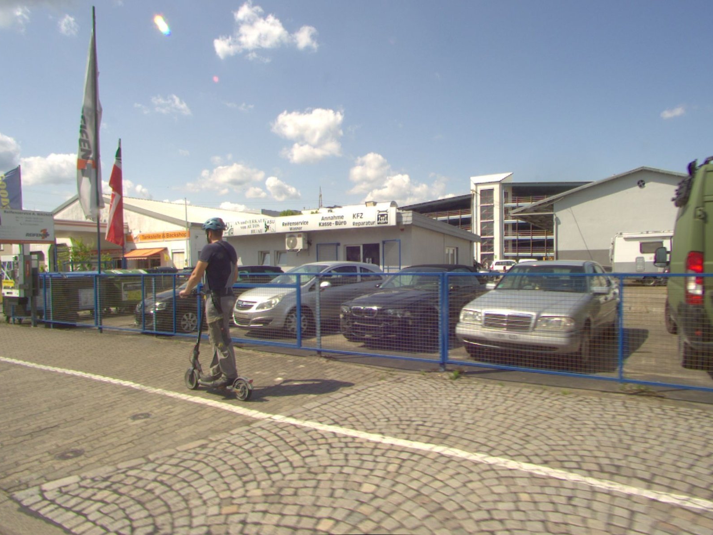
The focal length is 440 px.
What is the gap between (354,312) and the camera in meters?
7.31

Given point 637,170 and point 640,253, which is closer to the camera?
point 640,253

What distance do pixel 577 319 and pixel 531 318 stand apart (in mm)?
567

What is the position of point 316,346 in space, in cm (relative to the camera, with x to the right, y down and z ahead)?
(-68, 131, 748)

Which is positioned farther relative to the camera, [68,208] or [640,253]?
[68,208]

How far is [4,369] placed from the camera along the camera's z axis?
660 centimetres

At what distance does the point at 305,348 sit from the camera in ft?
24.6

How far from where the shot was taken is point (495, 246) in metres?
76.5

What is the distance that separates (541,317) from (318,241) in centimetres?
1330

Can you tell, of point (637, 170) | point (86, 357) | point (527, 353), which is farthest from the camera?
point (637, 170)

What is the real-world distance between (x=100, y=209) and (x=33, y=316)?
4056mm

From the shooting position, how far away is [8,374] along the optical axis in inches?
250

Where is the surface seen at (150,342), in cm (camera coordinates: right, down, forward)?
(-381, 135, 818)

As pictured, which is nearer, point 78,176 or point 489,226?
point 78,176

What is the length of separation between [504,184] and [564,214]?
4810 cm

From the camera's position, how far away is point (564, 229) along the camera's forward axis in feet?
102

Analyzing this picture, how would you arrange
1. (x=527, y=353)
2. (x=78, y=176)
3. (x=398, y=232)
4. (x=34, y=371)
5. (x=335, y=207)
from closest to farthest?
(x=527, y=353), (x=34, y=371), (x=78, y=176), (x=398, y=232), (x=335, y=207)

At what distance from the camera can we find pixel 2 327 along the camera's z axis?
11.0m

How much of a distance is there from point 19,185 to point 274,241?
1216cm

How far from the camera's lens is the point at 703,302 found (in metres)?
4.98

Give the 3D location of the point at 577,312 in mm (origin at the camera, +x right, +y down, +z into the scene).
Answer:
(2852, 565, 5574)

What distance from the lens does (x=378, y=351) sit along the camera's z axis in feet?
23.3

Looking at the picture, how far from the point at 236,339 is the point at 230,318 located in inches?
10.2
